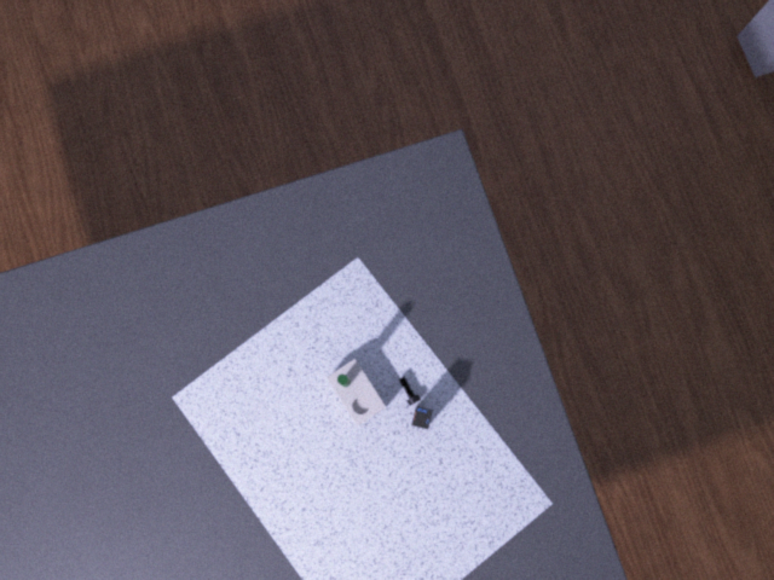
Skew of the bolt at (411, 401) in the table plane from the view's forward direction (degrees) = 28
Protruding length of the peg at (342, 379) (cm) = 6.2
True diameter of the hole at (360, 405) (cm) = 1.9
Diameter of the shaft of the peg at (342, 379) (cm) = 1.1
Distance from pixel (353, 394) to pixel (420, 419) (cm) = 8.5
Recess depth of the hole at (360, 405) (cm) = 0.7
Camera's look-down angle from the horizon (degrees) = 80
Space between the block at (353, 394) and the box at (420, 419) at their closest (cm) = 3.3
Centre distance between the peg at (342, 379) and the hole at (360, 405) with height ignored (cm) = 3.1
